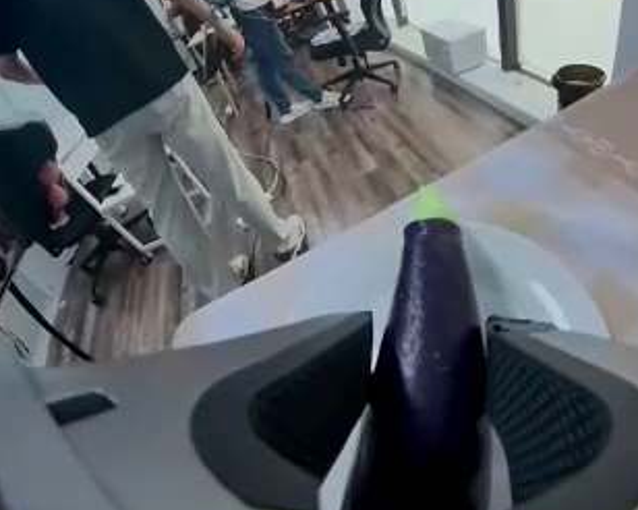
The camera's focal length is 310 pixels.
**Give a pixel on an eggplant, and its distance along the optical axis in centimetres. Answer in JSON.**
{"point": [431, 384], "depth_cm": 10}

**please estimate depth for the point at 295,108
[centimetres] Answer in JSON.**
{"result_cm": 245}

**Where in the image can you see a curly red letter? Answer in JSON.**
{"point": null}

